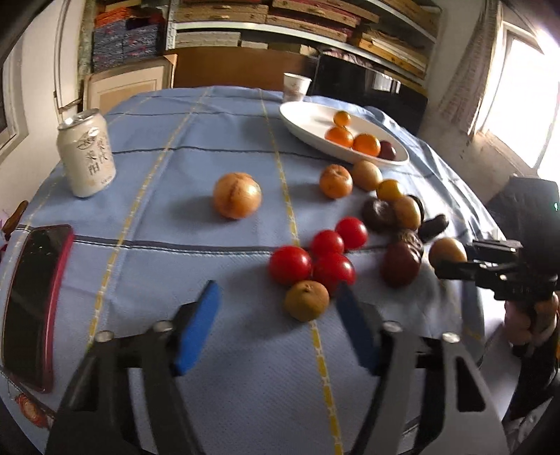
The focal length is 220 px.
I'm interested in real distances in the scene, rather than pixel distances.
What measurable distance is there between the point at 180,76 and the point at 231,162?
4.013ft

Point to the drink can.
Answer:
(86, 152)

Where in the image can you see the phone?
(33, 301)

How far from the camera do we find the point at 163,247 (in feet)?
0.53

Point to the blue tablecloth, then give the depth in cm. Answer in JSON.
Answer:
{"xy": [210, 140], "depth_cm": 29.2}

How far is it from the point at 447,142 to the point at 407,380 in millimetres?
1864

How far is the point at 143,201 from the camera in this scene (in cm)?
19.0

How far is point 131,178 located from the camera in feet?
0.69

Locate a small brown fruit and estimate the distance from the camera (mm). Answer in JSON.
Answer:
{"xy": [306, 300], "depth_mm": 128}

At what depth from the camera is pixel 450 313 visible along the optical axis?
0.499 ft

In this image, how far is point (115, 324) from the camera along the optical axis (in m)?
0.11

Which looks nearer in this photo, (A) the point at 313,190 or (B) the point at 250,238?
(B) the point at 250,238

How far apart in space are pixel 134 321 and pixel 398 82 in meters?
1.78

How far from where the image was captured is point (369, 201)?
8.83 inches

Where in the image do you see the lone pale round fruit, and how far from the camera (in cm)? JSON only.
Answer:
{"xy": [237, 200], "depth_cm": 17.8}

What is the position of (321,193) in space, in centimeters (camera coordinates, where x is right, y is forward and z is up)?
(5.2, 24.6, 4.3)

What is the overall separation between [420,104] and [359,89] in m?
0.59

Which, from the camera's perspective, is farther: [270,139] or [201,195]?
[270,139]

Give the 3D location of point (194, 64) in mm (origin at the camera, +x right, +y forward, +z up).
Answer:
(-494, 937, 1001)

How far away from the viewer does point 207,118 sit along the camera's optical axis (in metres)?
0.35

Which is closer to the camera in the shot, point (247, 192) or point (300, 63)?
point (247, 192)

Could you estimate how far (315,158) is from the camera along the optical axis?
1.005 feet
